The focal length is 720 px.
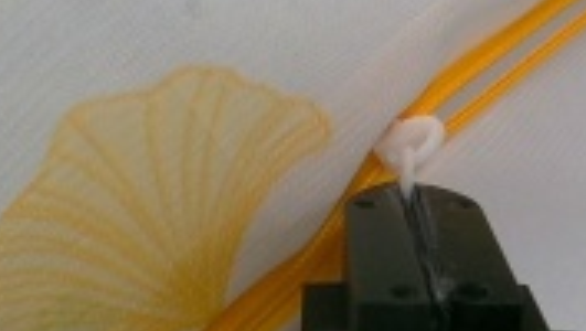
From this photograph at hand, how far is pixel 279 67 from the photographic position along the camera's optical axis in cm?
10.5

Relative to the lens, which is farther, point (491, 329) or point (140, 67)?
point (140, 67)

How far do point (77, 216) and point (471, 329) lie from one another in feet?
0.175

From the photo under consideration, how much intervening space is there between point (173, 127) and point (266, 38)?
0.71 inches

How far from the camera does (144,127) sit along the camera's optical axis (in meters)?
0.100

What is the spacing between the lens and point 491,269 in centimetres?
8.5

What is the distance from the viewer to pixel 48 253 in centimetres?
9.6

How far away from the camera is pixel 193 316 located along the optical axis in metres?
0.105

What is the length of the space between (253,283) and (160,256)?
17 millimetres

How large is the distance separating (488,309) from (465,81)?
0.058 m

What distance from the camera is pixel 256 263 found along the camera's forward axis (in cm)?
11.0

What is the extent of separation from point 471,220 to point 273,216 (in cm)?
3.0

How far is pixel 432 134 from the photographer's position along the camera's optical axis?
119 mm

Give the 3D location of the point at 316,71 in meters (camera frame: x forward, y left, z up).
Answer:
(0.108, -0.004, 0.014)

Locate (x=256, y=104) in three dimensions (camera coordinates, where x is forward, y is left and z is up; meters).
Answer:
(0.104, 0.005, 0.009)

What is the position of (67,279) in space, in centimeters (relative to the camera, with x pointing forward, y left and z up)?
(9.7, 3.0, -1.5)

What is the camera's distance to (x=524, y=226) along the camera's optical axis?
14.1 cm

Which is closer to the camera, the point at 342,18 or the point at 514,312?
the point at 514,312

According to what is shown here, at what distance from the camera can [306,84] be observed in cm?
10.8

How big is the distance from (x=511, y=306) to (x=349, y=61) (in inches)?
1.87
